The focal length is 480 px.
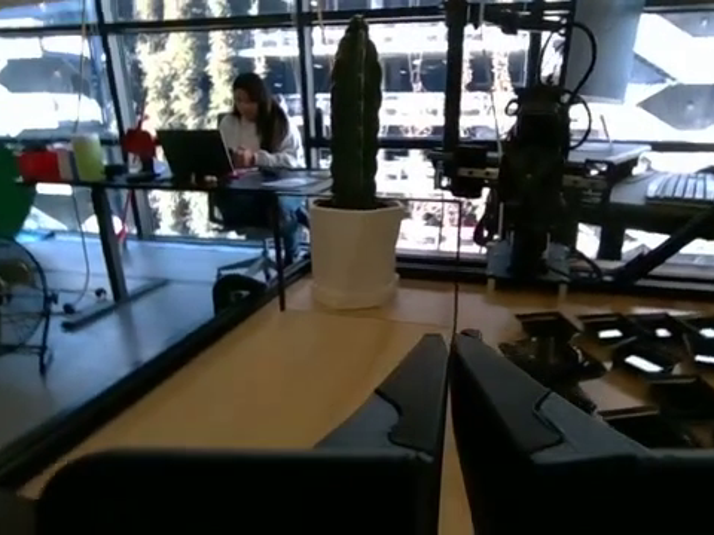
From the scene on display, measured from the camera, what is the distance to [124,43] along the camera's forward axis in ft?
12.016

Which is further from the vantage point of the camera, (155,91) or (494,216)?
(155,91)

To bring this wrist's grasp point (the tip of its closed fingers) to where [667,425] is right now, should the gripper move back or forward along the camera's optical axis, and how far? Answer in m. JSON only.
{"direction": "forward", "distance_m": 0.269}

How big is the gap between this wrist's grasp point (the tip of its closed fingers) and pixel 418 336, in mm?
407

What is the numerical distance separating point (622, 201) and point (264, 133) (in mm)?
2234

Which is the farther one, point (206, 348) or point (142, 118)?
point (142, 118)

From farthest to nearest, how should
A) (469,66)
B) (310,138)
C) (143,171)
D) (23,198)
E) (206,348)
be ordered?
(310,138) > (23,198) > (143,171) > (469,66) > (206,348)

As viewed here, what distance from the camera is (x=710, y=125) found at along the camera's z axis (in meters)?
2.559

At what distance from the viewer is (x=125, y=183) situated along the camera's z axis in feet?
7.350

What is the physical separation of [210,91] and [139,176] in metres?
1.388

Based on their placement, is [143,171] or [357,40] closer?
[357,40]

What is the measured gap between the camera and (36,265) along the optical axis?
2407 millimetres

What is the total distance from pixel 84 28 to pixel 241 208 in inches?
84.10

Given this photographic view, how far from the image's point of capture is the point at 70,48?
373.7cm

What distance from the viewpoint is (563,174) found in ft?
1.831

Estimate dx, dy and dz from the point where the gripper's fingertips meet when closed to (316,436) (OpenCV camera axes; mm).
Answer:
(-52, 111, 267)

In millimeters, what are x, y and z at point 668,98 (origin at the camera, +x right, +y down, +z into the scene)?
(1804, -980, 2610)

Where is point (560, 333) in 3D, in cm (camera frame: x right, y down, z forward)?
(23.9, 7.8, 54.4)

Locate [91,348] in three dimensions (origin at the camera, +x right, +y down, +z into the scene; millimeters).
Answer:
(-1249, 385, 2395)

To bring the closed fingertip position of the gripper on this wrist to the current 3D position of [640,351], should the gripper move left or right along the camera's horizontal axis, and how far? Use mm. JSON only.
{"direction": "right", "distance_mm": 290}

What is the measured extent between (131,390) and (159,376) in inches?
1.47

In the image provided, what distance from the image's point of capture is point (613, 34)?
1.232m

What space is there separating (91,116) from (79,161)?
1.809 meters

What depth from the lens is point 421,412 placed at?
2.62 inches

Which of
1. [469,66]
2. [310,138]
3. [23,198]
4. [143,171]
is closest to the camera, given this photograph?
[469,66]

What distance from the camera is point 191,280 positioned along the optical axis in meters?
3.309

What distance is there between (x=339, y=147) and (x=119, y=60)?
12.382ft
